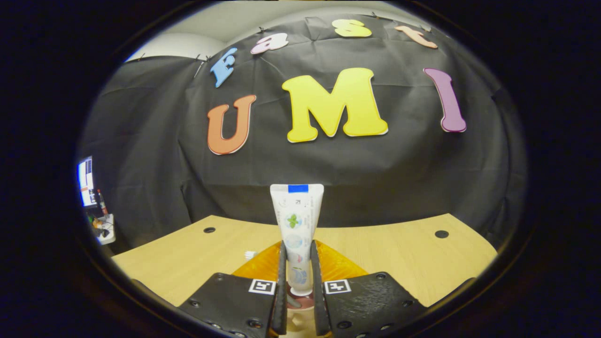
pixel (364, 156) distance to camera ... 46.7 cm
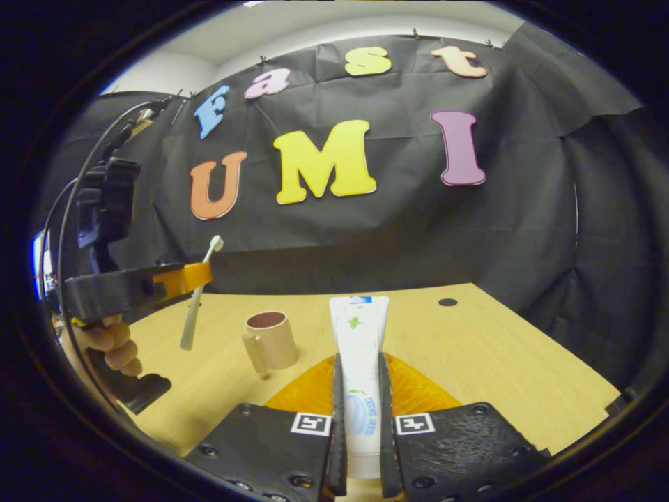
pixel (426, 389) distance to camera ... 8.2 cm
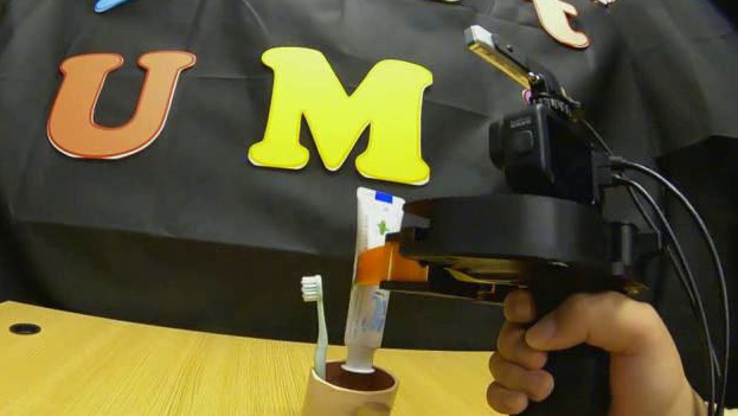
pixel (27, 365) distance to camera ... 26.1 cm
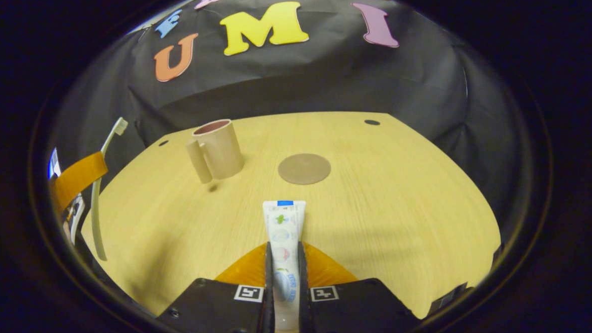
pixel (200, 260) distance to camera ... 14.1 cm
